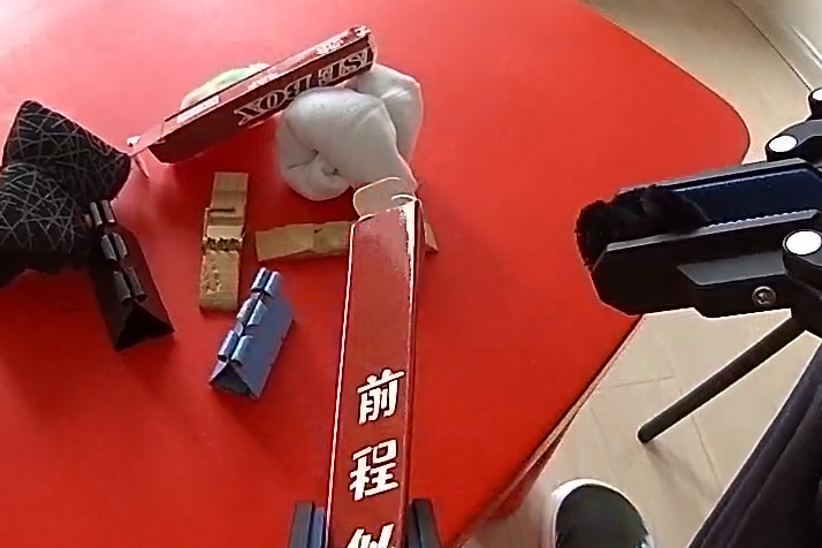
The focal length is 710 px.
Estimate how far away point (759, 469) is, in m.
0.342
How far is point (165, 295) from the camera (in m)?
0.214
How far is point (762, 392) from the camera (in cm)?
81.8
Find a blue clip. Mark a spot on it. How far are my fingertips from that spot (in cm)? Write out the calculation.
Where the fingertips would meet: pixel (361, 540), depth ≈ 13.1 cm
Blue clip: pixel (260, 325), depth ≈ 19.7 cm
Ahead = object depth - fingertip depth = 19.7 - 13.1 = 6.6 cm
Right of the fingertips ≈ -2.8 cm
Down from the fingertips ≈ -4.3 cm
Total distance = √(ahead² + right² + down²) = √(6.6² + (-2.8)² + (-4.3)²) = 8.4 cm
